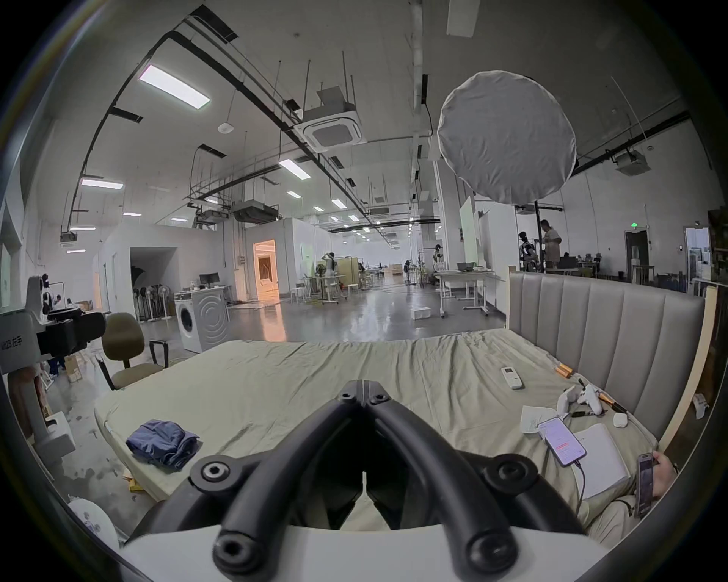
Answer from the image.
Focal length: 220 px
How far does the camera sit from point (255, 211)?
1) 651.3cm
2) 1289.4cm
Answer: 1) 651.3cm
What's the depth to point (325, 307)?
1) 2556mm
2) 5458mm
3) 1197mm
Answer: 2) 5458mm
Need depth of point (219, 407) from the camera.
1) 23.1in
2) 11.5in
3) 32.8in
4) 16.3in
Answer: 1) 23.1in
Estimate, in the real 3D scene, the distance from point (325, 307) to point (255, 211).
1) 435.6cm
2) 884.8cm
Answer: 1) 435.6cm
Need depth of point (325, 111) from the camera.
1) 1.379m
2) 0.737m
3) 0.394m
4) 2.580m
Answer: 4) 2.580m
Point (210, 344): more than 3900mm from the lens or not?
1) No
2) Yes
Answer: 1) No
